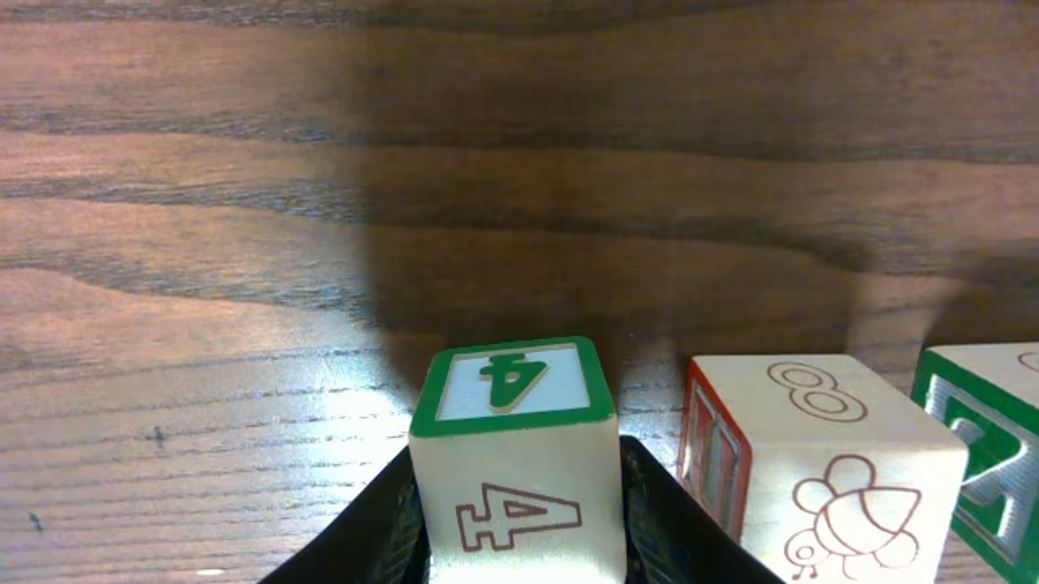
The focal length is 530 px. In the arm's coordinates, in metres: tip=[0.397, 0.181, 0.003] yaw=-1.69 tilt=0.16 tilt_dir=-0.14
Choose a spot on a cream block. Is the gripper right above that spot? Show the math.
Cream block: at (517, 455)
Spot straight below the gripper: (513, 483)
Error right in the picture ≈ 0.001 m
Error up in the picture ≈ 0.017 m
Picture right, in the arm's axes = (cos(yaw), sin(yaw)) = (cos(-1.69), sin(-1.69)) = (-0.119, -0.993)
Picture up, in the arm's axes = (-sin(yaw), cos(yaw)) = (0.993, -0.119)
Move = error right · picture right + error up · picture up = 0.001 · (-0.119, -0.993) + 0.017 · (0.993, -0.119) = (0.017, -0.003) m
New position = tip + move = (0.397, 0.181) + (0.017, -0.003) = (0.414, 0.178) m
Length of the move = √(0.017² + (-0.003)²) = 0.017 m
Lined up (within 0.02 m)? 0.017 < 0.02, so yes
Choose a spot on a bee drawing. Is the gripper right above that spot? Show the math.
Bee drawing: at (857, 518)
Spot straight below the gripper: (513, 483)
Error right in the picture ≈ 0.051 m
Error up in the picture ≈ 0.007 m (measured parallel to the ground, though from here the point appears below the landing spot)
Picture right, in the arm's axes = (cos(yaw), sin(yaw)) = (cos(-1.69), sin(-1.69)) = (-0.119, -0.993)
Picture up, in the arm's axes = (-sin(yaw), cos(yaw)) = (0.993, -0.119)
Move = error right · picture right + error up · picture up = 0.051 · (-0.119, -0.993) + 0.007 · (0.993, -0.119) = (0.001, -0.051) m
New position = tip + move = (0.397, 0.181) + (0.001, -0.051) = (0.398, 0.130) m
Length of the move = √(0.001² + (-0.051)²) = 0.051 m
Lined up (within 0.02 m)? 0.051 ≥ 0.02, so no
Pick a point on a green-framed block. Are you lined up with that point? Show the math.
Green-framed block: at (994, 438)
Spot straight below the gripper: (513, 483)
Error right in the picture ≈ 0.078 m
Error up in the picture ≈ 0.013 m
Picture right, in the arm's axes = (cos(yaw), sin(yaw)) = (cos(-1.69), sin(-1.69)) = (-0.119, -0.993)
Picture up, in the arm's axes = (-sin(yaw), cos(yaw)) = (0.993, -0.119)
Move = error right · picture right + error up · picture up = 0.078 · (-0.119, -0.993) + 0.013 · (0.993, -0.119) = (0.004, -0.079) m
New position = tip + move = (0.397, 0.181) + (0.004, -0.079) = (0.401, 0.102) m
Length of the move = √(0.004² + (-0.079)²) = 0.079 m
Lined up (within 0.02 m)? 0.079 ≥ 0.02, so no
